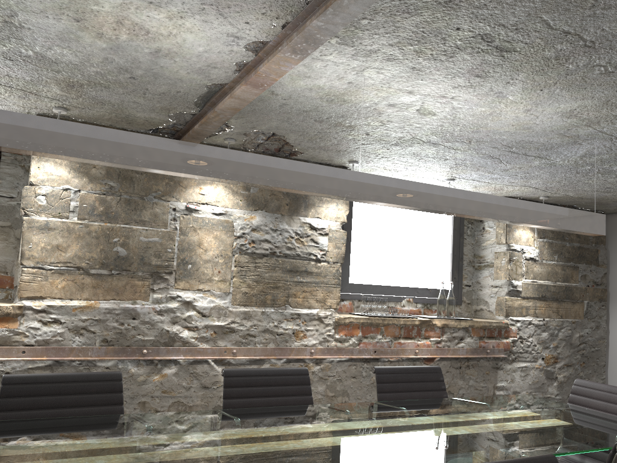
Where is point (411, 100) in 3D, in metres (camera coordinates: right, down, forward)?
(0.48, -0.61, 2.48)

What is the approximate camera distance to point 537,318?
15.5 ft

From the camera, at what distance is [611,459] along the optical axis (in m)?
1.71

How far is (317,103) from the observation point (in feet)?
8.53

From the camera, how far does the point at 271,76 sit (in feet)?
6.75

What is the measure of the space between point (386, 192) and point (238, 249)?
60.8 inches

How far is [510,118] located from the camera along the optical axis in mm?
2643

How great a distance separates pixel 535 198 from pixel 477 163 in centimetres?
144

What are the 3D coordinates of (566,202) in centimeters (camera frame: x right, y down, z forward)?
(231, -26, 479)

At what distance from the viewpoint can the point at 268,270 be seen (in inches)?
142

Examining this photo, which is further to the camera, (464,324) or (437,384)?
(464,324)

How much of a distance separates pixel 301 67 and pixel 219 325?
1.85m

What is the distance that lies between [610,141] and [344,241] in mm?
1769

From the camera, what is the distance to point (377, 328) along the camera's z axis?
13.0ft

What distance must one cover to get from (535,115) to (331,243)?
167cm

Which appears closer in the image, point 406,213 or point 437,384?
point 437,384

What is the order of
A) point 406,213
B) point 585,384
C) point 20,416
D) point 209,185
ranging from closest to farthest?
point 20,416, point 585,384, point 209,185, point 406,213

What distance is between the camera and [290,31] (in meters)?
1.85

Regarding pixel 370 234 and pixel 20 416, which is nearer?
pixel 20 416

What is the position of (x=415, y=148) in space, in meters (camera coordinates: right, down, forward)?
(0.66, -0.51, 3.28)

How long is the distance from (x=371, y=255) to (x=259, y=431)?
8.47 ft

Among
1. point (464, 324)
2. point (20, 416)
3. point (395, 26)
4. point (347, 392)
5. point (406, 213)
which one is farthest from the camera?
point (406, 213)

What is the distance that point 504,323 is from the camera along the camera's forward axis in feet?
14.8
